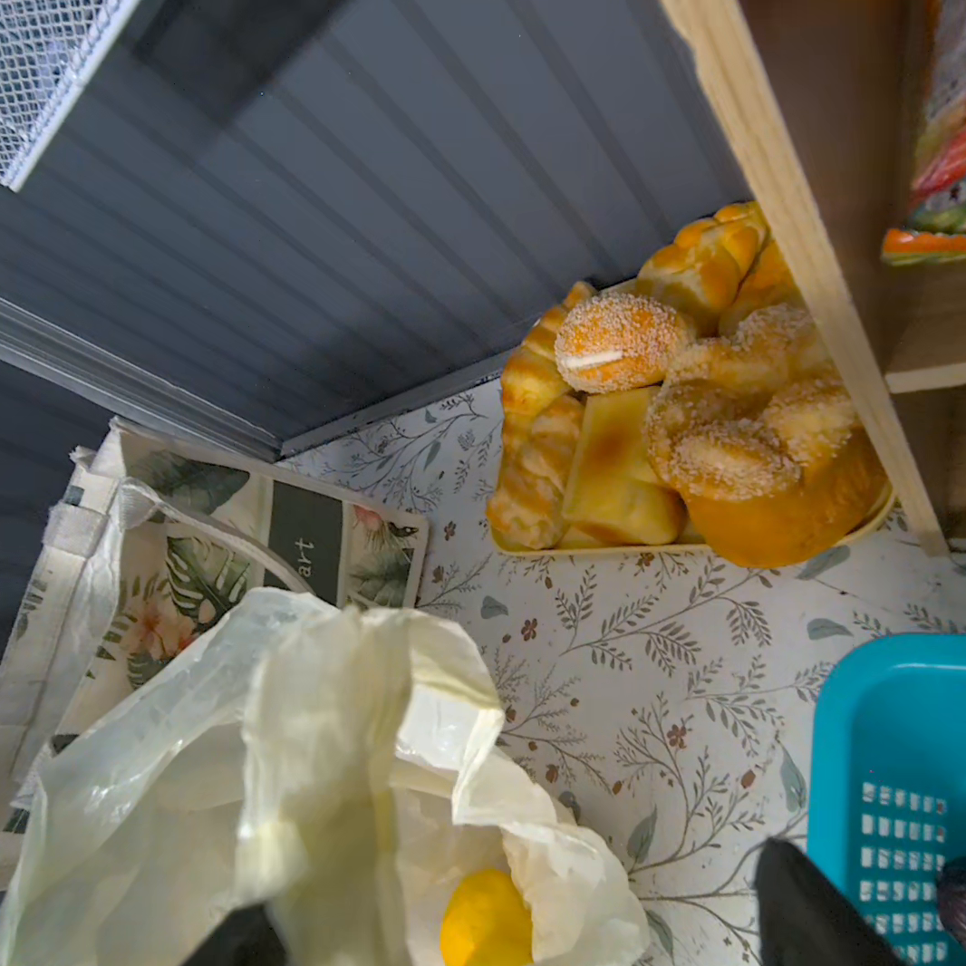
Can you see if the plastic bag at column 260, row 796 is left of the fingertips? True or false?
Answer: true
